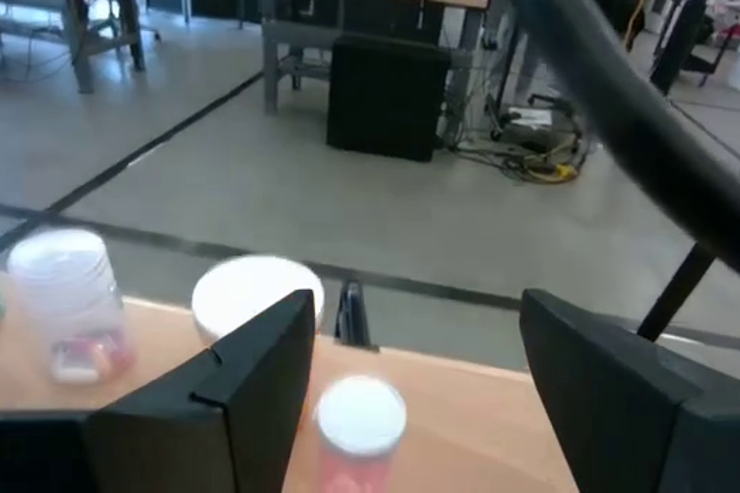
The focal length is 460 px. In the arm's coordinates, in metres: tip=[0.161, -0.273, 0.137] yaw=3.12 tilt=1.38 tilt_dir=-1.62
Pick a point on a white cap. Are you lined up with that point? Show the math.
White cap: pixel (359, 430)
Spot straight below the gripper: (406, 429)
Offset right in the picture ≈ -0.013 m
Offset up in the picture ≈ -0.001 m
Picture right, in the arm's axes = (cos(yaw), sin(yaw)) = (cos(3.12), sin(3.12)) = (-1.000, 0.022)
Picture up, in the arm's axes = (-sin(yaw), cos(yaw)) = (-0.022, -1.000)
Move = offset right × picture right + offset up × picture up = -0.013 × (-1.000, 0.022) + (-0.001) × (-0.022, -1.000) = (0.013, 0.001) m
Goal = tip + move = (0.161, -0.273) + (0.013, 0.001) = (0.174, -0.272) m
Distance to move = √(0.013² + 0.001²) = 0.013 m
Lined up (within 0.02 m)? 0.013 < 0.02, so yes
